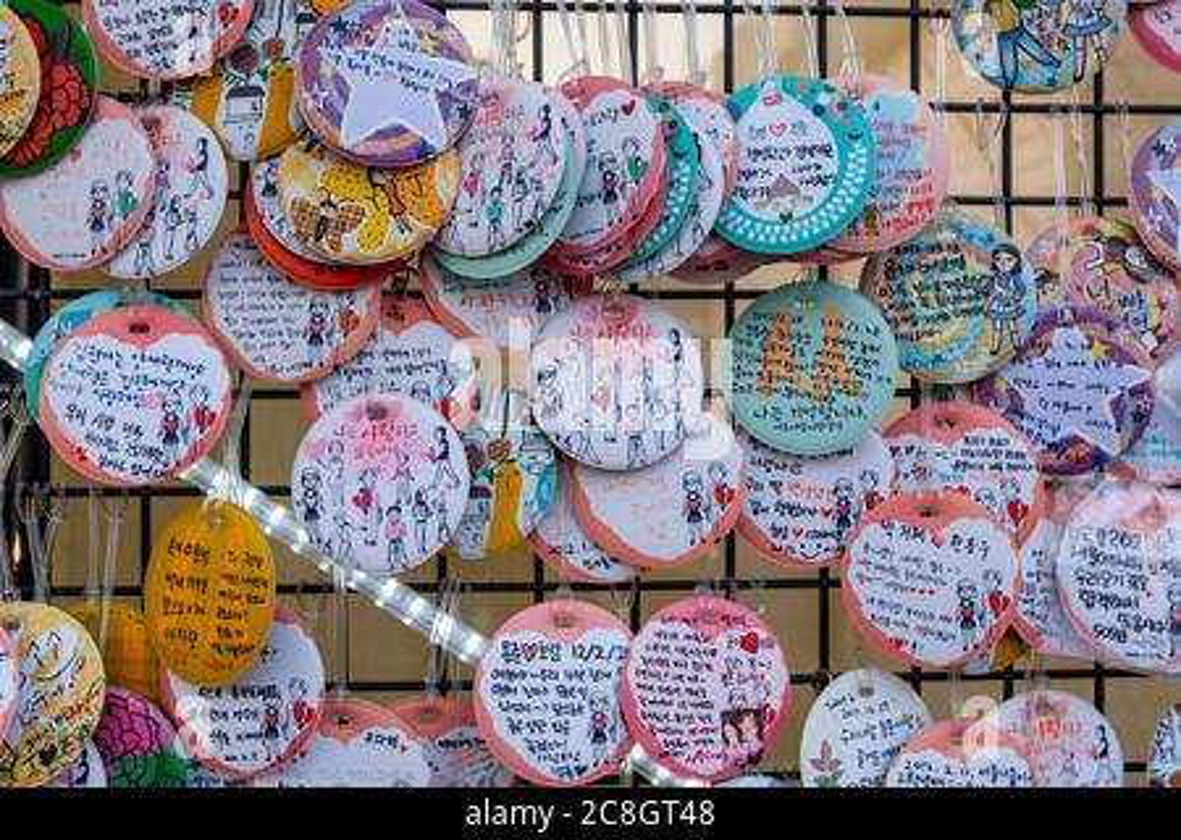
Q1. I need the width of the pastel colored disc at (135, 395). In meters, please.
A1. roughly 0.08 meters

Q2. What's the range from the camera to the pastel colored disc at (135, 395)? In meters, please.
A2. roughly 1.25 meters

